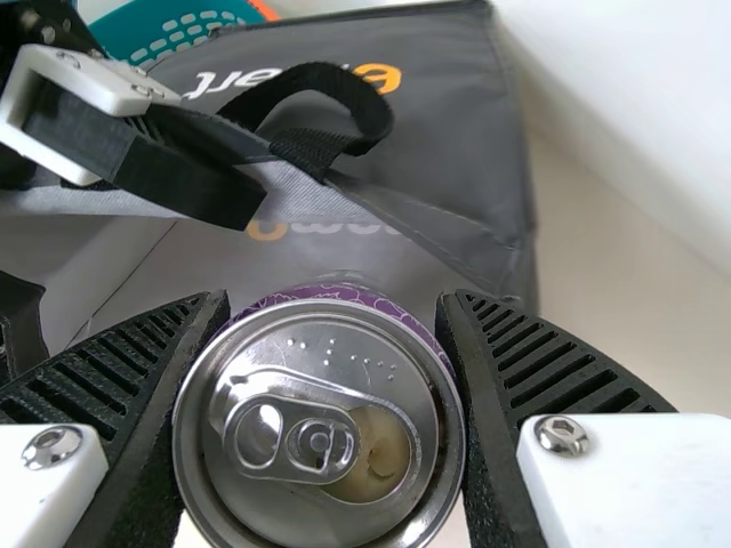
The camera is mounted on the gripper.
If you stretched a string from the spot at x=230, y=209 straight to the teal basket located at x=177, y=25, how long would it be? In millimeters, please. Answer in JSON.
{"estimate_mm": 667}
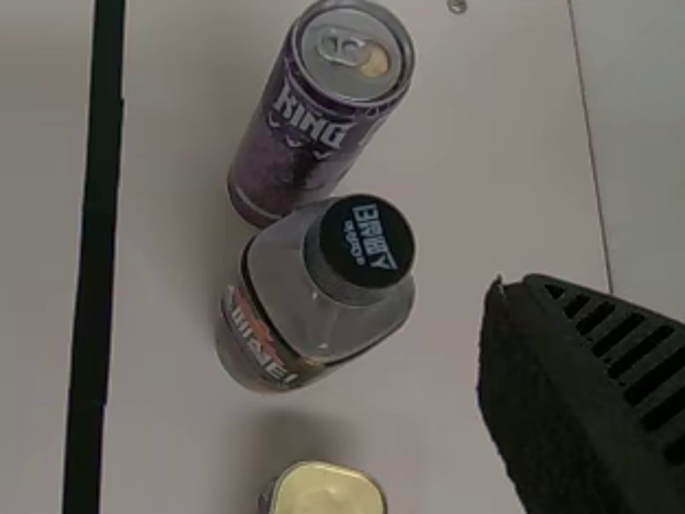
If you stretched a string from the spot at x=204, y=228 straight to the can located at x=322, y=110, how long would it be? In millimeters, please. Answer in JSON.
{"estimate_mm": 143}
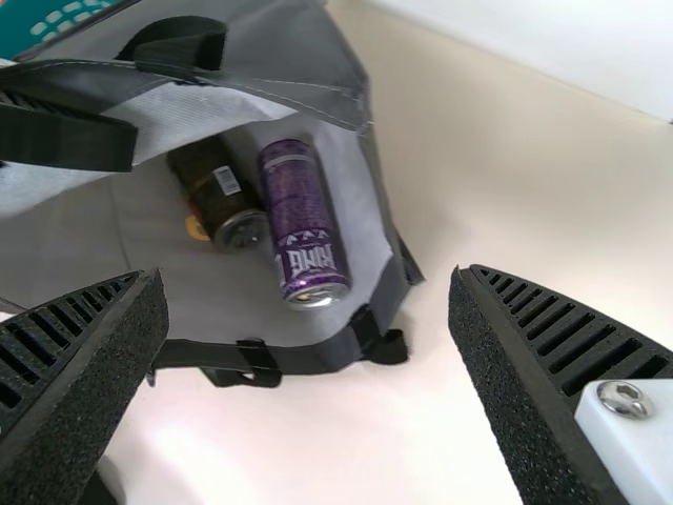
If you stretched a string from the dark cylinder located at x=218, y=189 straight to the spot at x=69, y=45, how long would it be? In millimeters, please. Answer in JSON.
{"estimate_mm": 199}
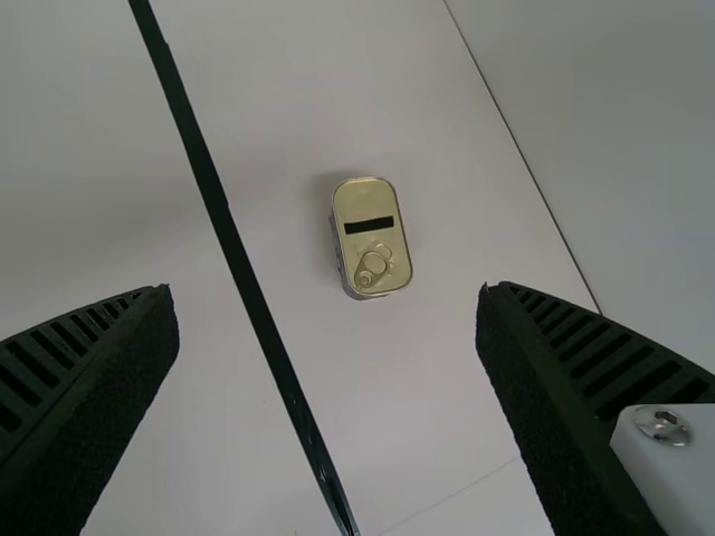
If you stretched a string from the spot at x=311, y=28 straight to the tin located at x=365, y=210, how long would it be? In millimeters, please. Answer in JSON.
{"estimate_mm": 226}
